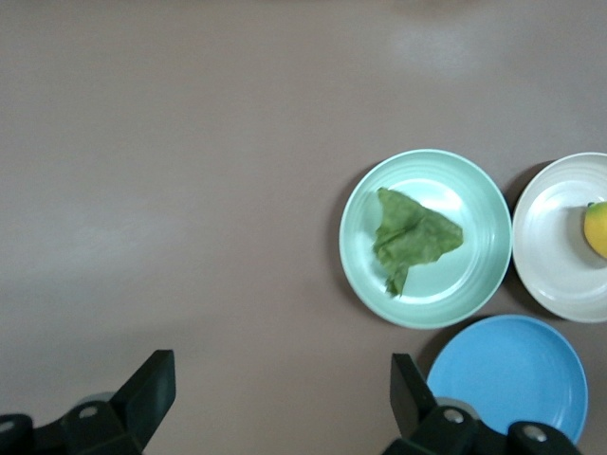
- State the lateral offset of the mint plate at (474, 281) with respect to the gripper tips.
- 20.2 cm right, roughly.
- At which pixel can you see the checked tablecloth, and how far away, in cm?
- I don't see any checked tablecloth in this image.
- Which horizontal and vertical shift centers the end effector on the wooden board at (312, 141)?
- I can't answer that: there isn't a wooden board in the photo.
